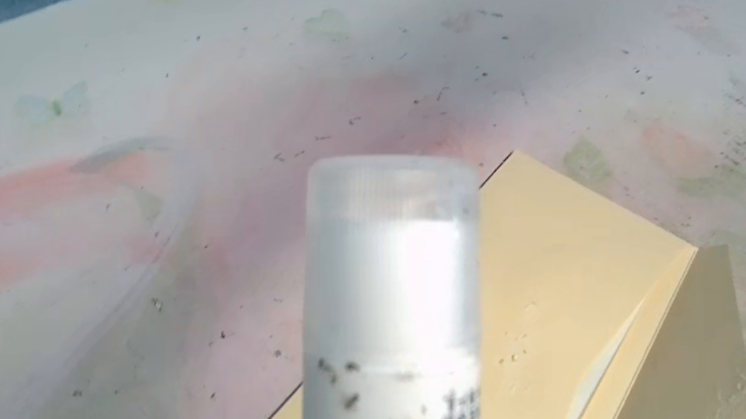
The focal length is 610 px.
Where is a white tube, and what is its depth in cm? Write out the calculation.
Location: (390, 322)
Opposite edges: (303, 405), (478, 406)
Size in pixels = sqrt((478 - 303)^2 + (406 - 405)^2) = 175 px
Real size: about 2.3 cm
Distance = focal length * real size / size in pixels = 610 * 2.3 / 175 = 8.0 cm
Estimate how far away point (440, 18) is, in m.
0.481
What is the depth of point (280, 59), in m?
0.433
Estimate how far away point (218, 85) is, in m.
0.407
